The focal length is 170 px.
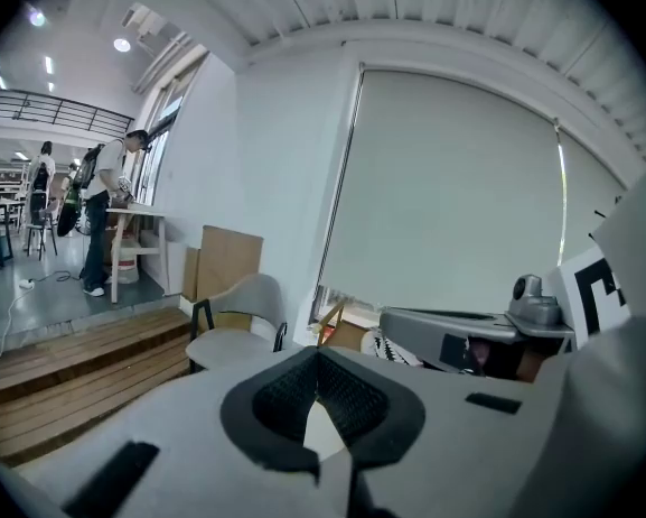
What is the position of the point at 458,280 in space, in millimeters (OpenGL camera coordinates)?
(819, -127, -874)

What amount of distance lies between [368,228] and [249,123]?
120.9 centimetres

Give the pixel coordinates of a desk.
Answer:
(127, 213)

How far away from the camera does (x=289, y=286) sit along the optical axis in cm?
99.1

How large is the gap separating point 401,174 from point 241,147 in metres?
1.153

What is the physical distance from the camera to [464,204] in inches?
32.85

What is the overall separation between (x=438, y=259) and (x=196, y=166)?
6.958ft

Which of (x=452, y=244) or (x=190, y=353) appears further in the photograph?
(x=452, y=244)

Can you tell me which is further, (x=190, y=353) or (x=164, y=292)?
(x=164, y=292)

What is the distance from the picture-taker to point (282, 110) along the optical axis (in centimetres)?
95.1

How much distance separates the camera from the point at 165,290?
3.899 feet

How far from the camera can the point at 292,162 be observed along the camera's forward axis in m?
0.947

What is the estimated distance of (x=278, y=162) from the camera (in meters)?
0.978

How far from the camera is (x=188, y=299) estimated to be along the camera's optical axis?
125.9 centimetres

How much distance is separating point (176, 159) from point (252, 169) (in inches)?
54.58

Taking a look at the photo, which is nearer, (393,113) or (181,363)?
(181,363)

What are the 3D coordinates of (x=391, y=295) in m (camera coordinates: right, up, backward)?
(0.428, -0.225, -1.009)

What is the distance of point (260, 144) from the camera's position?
1017 mm
